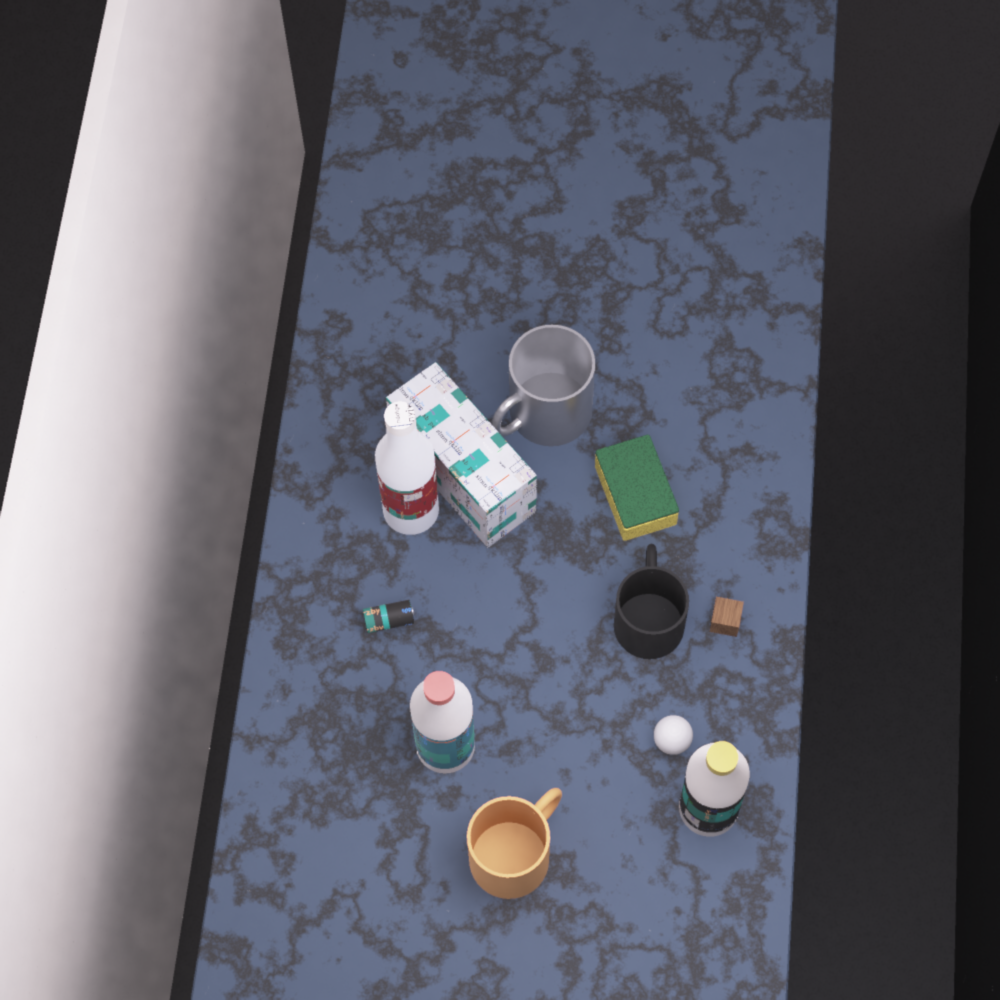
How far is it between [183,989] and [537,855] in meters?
0.877

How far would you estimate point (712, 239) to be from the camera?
255.0cm

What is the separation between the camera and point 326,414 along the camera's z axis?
2.467 meters

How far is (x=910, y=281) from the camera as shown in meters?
3.369

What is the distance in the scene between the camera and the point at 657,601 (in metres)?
2.371

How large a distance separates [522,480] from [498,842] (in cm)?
37.0

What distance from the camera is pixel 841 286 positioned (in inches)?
132.54

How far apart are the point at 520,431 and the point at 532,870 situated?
512mm

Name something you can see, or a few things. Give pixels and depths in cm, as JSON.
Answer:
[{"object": "bottle", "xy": [443, 723], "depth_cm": 217.4}]

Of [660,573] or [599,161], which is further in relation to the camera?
[599,161]

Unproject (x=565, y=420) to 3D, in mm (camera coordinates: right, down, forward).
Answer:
(70, -84, 2395)

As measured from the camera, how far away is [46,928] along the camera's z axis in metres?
2.232

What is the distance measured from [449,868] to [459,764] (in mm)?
105

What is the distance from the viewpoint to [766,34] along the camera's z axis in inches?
104.75

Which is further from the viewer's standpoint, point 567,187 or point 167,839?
point 167,839

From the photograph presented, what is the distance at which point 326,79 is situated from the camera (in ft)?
11.563

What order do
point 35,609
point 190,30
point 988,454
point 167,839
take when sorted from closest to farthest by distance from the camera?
1. point 35,609
2. point 190,30
3. point 167,839
4. point 988,454

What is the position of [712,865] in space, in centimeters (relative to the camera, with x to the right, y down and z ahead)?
(21.3, 36.7, 226.1)
